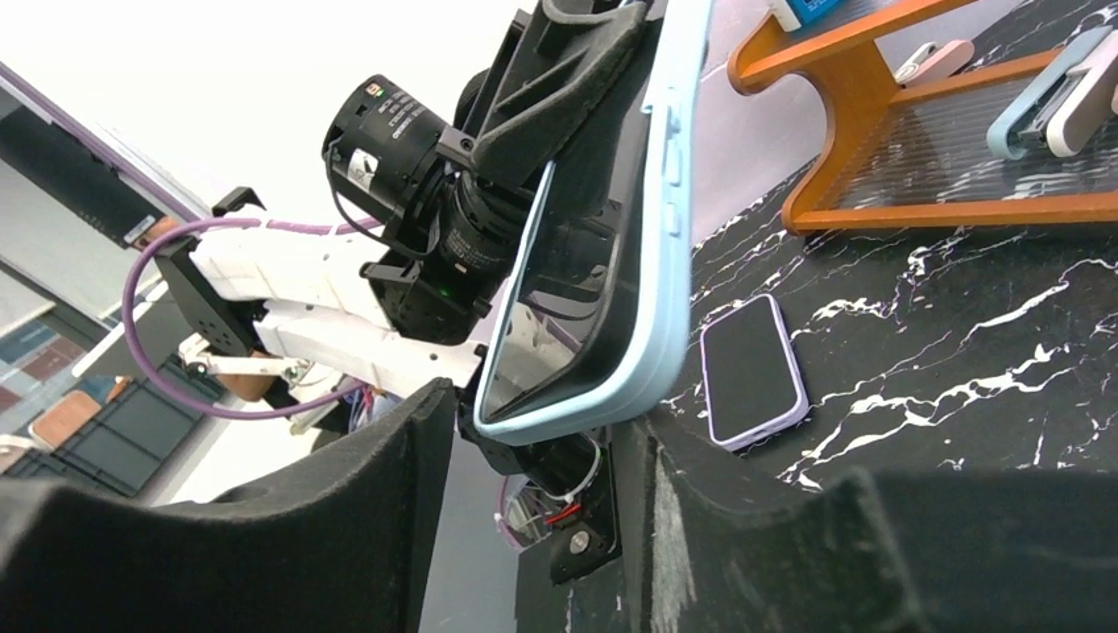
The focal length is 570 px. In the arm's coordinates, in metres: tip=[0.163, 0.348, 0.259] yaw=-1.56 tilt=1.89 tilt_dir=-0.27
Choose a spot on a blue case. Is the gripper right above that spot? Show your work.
Blue case: at (634, 388)
Going straight down, the gripper lands at: (529, 390)
Offset right in the image ≈ 0.033 m
Offset up in the image ≈ -0.038 m
Image right, in the arm's axes = (cos(yaw), sin(yaw)) = (cos(-1.56), sin(-1.56)) = (0.011, -1.000)
Image up, in the arm's axes = (-sin(yaw), cos(yaw)) = (1.000, 0.011)
Move = offset right · image right + offset up · image up = 0.033 · (0.011, -1.000) + (-0.038) · (1.000, 0.011) = (-0.038, -0.033) m
Goal = tip + move = (0.163, 0.348) + (-0.038, -0.033) = (0.125, 0.315) m
Length of the move = √((-0.038)² + (-0.033)²) = 0.050 m
Lined up (within 0.02 m)? 0.050 ≥ 0.02, so no
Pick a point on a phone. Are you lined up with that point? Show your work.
Phone: at (758, 402)
Going straight down, the gripper lands at: (529, 390)
Offset right in the image ≈ 0.015 m
Offset up in the image ≈ 0.228 m (measured in the arm's xy plane; from this camera angle, the point appears below the landing spot)
Image right, in the arm's axes = (cos(yaw), sin(yaw)) = (cos(-1.56), sin(-1.56)) = (0.011, -1.000)
Image up, in the arm's axes = (-sin(yaw), cos(yaw)) = (1.000, 0.011)
Move = offset right · image right + offset up · image up = 0.015 · (0.011, -1.000) + 0.228 · (1.000, 0.011) = (0.228, -0.012) m
Goal = tip + move = (0.163, 0.348) + (0.228, -0.012) = (0.391, 0.336) m
Length of the move = √(0.228² + (-0.012)²) = 0.228 m
Lined up (within 0.02 m)? 0.228 ≥ 0.02, so no
